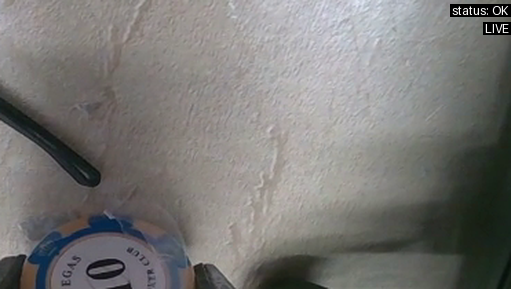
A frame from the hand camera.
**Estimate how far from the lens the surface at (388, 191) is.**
roughly 0.151 m

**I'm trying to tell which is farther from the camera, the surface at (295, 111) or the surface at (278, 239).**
the surface at (278, 239)

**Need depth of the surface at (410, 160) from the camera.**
roughly 0.145 m

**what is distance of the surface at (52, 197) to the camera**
roughly 0.138 m

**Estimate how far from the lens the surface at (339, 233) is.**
roughly 0.160 m

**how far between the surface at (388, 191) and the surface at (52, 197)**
roughly 0.081 m

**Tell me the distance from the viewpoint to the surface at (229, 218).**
roughly 0.151 m

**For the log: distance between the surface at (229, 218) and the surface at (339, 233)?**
roughly 0.030 m

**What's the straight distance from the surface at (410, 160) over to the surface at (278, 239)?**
roughly 0.038 m

